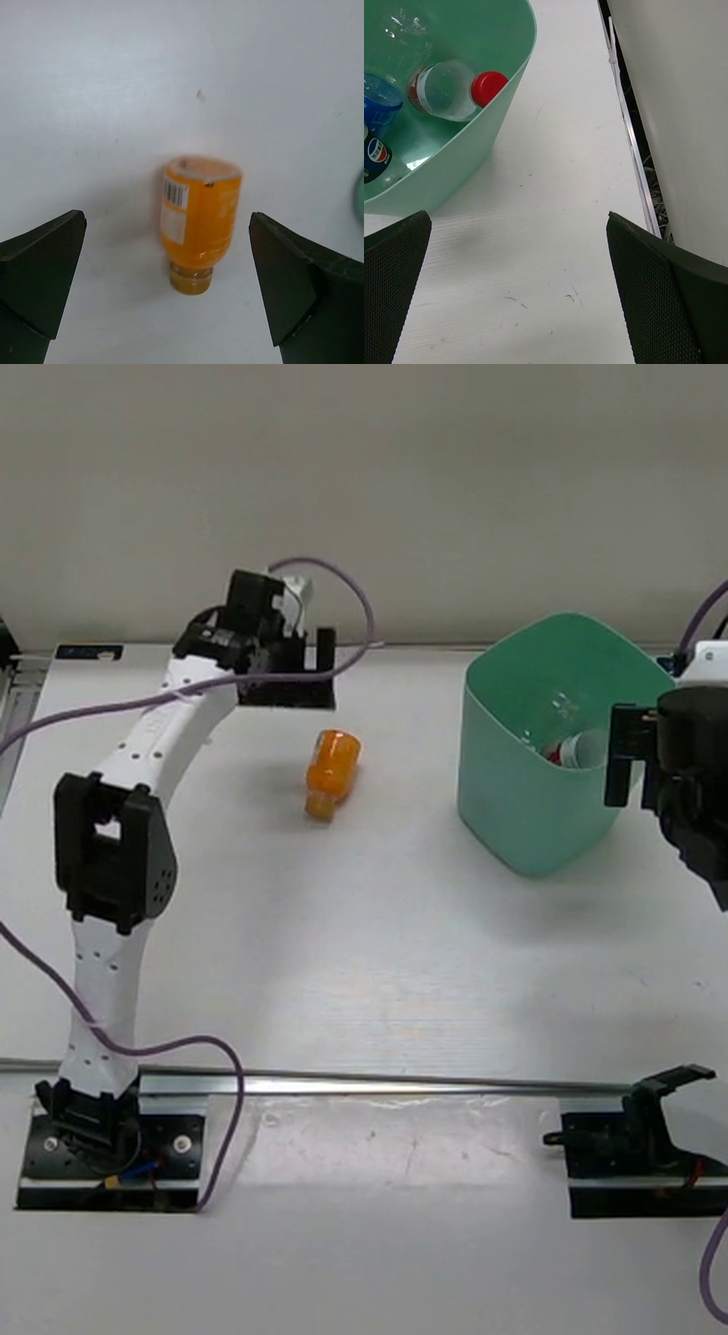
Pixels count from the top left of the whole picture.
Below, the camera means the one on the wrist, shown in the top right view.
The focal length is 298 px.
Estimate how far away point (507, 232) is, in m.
0.430
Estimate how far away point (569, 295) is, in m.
0.431
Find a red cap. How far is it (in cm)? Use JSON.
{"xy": [489, 87], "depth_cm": 23.4}
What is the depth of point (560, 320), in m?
0.423
